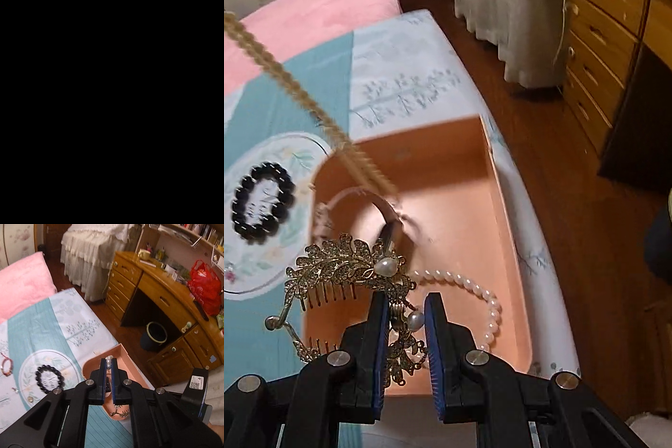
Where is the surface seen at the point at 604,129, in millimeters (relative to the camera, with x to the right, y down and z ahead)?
(521, -303, 828)

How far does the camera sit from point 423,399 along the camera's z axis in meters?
0.168

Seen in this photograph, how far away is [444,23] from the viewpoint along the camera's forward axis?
5.194ft

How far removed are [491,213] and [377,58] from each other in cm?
28.5

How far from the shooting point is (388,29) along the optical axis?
392 millimetres

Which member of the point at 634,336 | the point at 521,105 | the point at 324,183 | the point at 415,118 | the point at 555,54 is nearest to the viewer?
the point at 324,183

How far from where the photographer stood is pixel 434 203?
0.231 metres

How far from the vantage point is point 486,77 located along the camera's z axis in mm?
1268

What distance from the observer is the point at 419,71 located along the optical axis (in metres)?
0.320

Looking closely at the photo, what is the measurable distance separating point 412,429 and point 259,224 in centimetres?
22.6

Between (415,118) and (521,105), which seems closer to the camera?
(415,118)

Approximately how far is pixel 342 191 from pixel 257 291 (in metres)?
0.123

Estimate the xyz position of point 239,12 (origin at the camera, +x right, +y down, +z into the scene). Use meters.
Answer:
(-1.837, -2.039, 1.675)

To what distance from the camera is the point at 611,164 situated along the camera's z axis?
3.007 ft

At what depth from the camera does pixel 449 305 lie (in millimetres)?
196

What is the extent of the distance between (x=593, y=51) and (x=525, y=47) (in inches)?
12.69

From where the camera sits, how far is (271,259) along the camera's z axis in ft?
0.761

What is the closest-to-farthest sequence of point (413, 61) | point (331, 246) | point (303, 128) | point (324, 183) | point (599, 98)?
point (331, 246), point (324, 183), point (303, 128), point (413, 61), point (599, 98)

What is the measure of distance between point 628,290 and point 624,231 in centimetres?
20.0

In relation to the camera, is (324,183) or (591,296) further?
(591,296)

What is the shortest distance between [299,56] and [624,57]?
2.506 ft

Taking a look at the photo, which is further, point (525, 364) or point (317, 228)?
point (317, 228)

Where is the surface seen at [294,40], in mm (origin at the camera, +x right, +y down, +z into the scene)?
(-486, -628, 744)
